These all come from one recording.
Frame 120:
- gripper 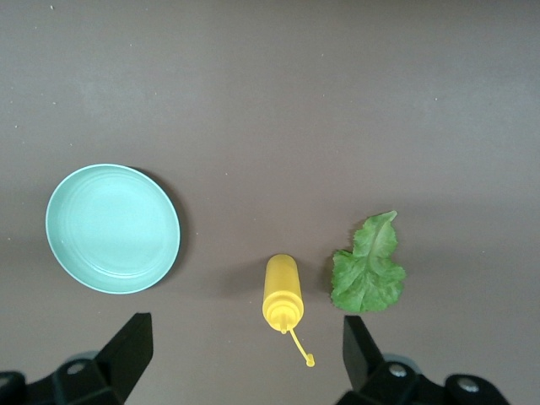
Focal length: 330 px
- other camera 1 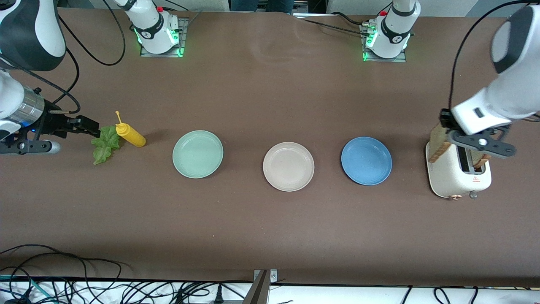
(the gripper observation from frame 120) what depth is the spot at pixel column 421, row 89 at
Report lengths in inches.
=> 17.8
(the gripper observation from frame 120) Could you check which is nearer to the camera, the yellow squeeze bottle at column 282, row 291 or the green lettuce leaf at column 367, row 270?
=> yellow squeeze bottle
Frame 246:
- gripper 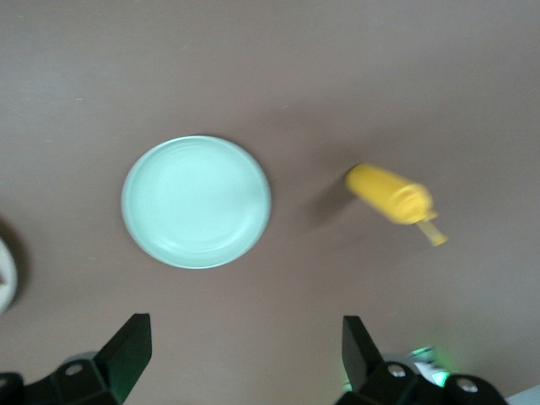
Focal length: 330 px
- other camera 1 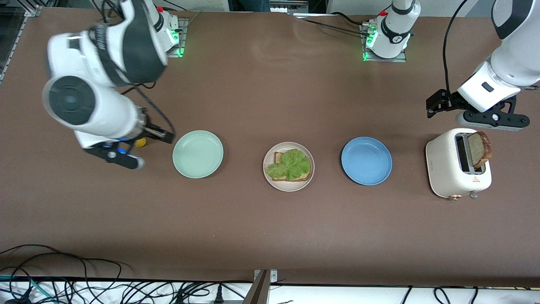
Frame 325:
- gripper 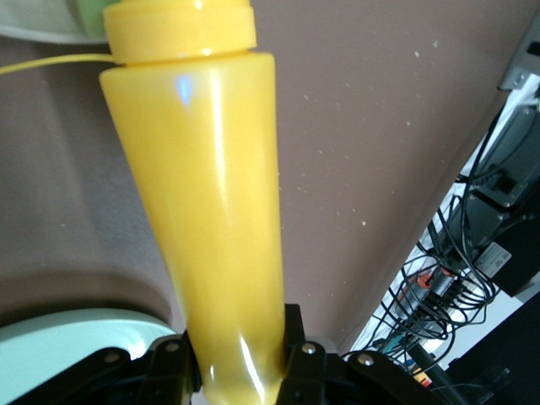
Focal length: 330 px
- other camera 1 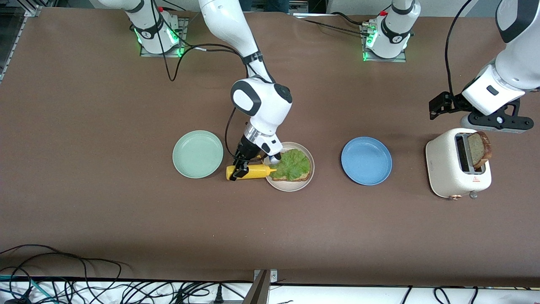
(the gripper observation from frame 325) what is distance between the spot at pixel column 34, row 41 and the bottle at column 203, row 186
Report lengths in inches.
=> 4.8
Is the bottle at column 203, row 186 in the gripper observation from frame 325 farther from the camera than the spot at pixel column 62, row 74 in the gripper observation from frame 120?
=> Nope.
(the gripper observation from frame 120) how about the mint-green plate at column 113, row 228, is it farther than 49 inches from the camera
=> Nope.
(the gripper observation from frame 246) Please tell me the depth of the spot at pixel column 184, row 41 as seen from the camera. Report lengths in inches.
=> 16.2
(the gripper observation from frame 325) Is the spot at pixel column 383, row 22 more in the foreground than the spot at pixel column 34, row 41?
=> Nope.
